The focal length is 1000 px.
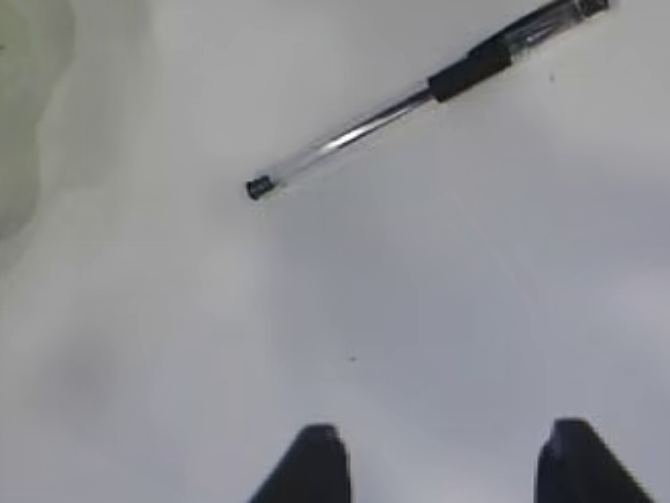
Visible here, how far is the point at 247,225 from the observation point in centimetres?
39.2

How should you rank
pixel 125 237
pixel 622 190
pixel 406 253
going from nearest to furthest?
pixel 622 190 < pixel 406 253 < pixel 125 237

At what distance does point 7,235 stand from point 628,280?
26.8 cm

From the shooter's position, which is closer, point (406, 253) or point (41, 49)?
point (406, 253)

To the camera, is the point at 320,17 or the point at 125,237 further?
the point at 125,237

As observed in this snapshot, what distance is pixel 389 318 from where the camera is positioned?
36.2 centimetres

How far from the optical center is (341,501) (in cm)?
10.9

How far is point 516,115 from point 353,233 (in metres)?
0.075

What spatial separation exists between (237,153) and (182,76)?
42 mm

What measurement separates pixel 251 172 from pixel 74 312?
100 millimetres

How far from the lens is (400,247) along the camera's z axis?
36.1 cm

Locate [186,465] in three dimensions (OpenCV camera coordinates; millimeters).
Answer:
(-57, 83, 399)

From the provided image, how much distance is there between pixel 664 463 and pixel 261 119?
196 millimetres

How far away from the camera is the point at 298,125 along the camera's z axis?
38.4cm

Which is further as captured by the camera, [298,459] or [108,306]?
[108,306]

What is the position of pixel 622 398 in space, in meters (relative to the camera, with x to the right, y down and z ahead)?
(0.094, 0.048, 0.321)

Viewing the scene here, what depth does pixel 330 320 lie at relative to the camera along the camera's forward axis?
1.222 feet

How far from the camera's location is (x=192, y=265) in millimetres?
403

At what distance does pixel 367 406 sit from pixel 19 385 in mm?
163

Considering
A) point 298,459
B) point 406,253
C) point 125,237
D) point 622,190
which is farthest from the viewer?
point 125,237

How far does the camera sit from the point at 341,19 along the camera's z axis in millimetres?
378

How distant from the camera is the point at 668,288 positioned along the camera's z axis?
1.037 feet

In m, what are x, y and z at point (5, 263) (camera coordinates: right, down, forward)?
(-0.140, 0.005, 0.448)
